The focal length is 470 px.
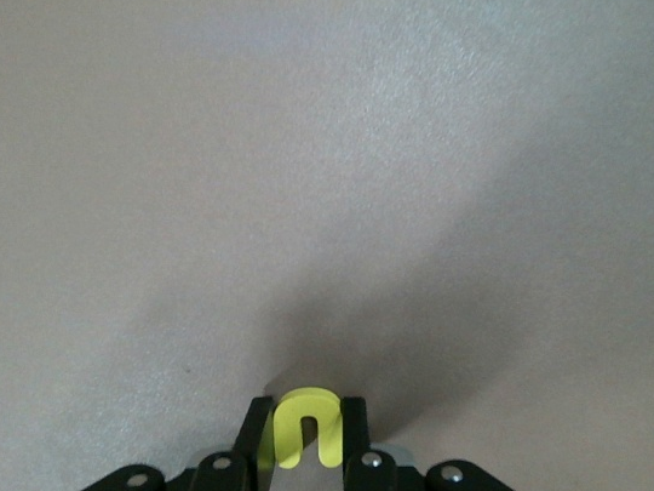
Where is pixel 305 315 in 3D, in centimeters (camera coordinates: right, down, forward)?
(-0.7, 2.4, 15.9)

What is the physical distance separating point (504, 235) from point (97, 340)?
144 mm

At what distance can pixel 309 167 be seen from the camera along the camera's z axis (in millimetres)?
158

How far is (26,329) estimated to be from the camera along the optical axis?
0.166m

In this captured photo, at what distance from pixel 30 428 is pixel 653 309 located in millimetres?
218

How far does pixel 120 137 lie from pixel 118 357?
2.99 inches

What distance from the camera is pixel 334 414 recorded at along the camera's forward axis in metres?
0.144

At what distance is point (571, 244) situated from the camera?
0.498 ft

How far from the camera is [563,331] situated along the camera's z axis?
6.01 inches

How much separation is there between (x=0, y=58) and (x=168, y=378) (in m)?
0.125

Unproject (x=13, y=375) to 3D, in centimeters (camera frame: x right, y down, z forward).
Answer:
(-11.1, 4.6, 16.7)

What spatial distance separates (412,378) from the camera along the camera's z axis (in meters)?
0.157

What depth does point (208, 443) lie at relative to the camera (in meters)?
0.162

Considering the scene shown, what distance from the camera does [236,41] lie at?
15.8 centimetres

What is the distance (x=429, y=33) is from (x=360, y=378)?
0.384 feet

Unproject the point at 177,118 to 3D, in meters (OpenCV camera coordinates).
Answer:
(-0.051, -0.043, 0.161)

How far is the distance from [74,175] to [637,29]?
194mm

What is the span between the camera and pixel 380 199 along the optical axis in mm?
156
